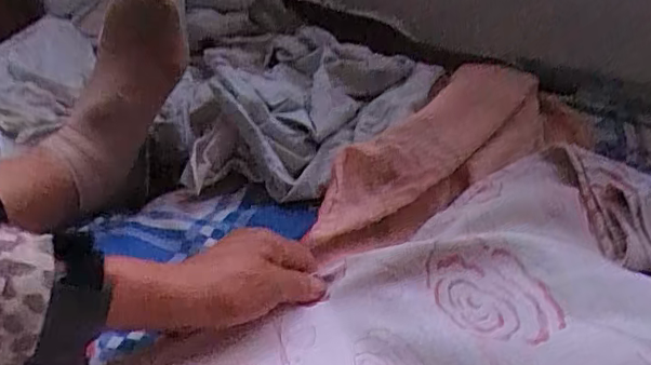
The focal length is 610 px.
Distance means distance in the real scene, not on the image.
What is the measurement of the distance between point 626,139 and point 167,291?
49.5 centimetres

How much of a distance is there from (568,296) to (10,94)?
52.2cm

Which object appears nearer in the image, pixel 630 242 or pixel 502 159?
pixel 630 242

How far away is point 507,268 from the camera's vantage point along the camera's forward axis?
0.423m

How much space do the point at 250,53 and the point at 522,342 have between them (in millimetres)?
439

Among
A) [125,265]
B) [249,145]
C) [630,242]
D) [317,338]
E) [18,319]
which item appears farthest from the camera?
[249,145]

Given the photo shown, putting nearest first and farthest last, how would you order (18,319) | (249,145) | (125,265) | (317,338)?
(18,319)
(125,265)
(317,338)
(249,145)

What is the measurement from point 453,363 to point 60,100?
0.409 m

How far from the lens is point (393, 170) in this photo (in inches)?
20.10

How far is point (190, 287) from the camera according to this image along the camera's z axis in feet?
1.223

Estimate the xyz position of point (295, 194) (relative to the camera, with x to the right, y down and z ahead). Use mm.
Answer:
(-26, 11, 526)

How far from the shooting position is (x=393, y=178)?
1.672ft

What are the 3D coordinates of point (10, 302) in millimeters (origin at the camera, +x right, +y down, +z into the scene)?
(-158, 60, 306)

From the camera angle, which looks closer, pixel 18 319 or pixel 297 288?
pixel 18 319

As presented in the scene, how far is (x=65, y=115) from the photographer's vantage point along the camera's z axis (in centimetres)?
55.4

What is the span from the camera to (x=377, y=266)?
0.454 metres

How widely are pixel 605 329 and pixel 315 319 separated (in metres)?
0.189

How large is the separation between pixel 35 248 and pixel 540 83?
0.546 m

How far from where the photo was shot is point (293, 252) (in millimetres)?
440

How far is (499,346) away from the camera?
1.261 feet

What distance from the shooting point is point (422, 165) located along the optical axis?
0.517 meters

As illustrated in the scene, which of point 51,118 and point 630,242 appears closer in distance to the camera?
point 630,242

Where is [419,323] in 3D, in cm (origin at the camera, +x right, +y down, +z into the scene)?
(6.3, 9.5, 41.1)
